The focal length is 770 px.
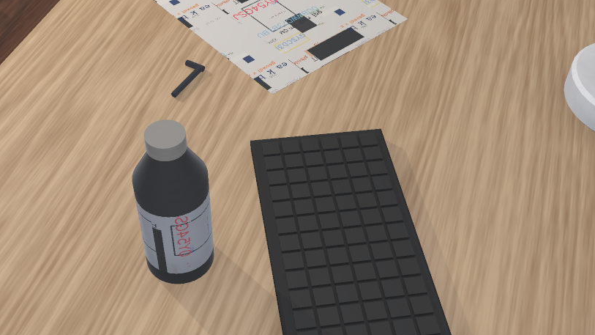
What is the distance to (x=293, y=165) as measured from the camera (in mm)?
713

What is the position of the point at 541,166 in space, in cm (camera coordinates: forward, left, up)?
(74.7, -23.7, 0.1)

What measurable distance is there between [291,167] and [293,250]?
96 millimetres

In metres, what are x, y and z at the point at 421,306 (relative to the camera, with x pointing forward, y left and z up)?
(0.612, -0.099, -0.110)

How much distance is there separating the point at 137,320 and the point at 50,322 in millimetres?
69

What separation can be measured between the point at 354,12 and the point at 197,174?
413 millimetres

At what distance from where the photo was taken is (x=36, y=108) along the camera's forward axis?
778mm

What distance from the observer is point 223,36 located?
0.871 meters

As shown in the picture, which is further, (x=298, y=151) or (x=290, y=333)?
(x=298, y=151)

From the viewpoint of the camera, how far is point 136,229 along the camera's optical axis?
26.65 inches

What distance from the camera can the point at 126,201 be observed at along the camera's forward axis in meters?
0.698

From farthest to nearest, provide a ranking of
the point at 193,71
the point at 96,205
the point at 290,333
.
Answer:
the point at 193,71, the point at 96,205, the point at 290,333

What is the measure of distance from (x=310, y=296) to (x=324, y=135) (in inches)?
7.37

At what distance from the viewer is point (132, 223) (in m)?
0.681

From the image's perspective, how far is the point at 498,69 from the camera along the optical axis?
2.781 feet

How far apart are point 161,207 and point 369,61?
1.199 feet

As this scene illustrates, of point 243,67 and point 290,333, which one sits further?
point 243,67

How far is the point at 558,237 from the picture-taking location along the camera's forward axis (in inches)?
27.07

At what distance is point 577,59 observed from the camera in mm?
808

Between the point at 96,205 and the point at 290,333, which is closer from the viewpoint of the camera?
the point at 290,333

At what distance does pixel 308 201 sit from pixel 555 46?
1.264ft

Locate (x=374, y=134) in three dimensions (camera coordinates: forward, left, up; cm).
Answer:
(74.5, -7.5, 3.2)

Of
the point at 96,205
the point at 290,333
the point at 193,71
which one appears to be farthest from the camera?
the point at 193,71
